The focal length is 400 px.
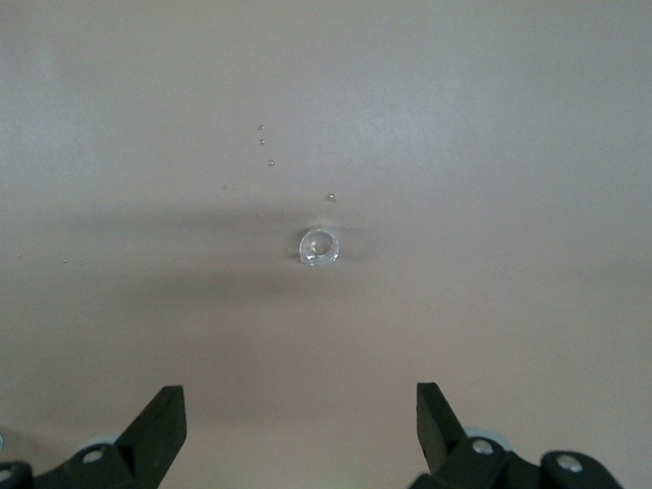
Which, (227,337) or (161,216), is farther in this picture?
(227,337)

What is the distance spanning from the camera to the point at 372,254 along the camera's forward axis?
574 millimetres

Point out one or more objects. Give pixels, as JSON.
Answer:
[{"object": "glass cup", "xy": [318, 246]}]

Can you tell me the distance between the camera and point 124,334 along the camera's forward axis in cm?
59.6

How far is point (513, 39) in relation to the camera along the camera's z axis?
0.52 metres

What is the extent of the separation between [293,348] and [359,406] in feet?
0.47

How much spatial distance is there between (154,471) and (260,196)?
0.45 m

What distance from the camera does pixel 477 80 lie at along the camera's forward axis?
527mm

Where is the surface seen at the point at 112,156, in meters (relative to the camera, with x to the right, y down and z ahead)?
(-0.299, -0.124, 0.542)

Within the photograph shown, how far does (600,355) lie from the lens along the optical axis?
2.004ft

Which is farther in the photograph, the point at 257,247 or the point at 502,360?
the point at 502,360

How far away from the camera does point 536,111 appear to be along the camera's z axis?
0.54m

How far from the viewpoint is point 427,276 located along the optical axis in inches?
22.91

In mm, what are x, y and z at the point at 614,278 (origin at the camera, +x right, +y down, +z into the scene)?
(429, 49, 585)

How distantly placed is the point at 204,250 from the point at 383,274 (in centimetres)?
26.3

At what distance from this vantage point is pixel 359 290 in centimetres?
58.5

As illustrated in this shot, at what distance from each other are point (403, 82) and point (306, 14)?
154mm
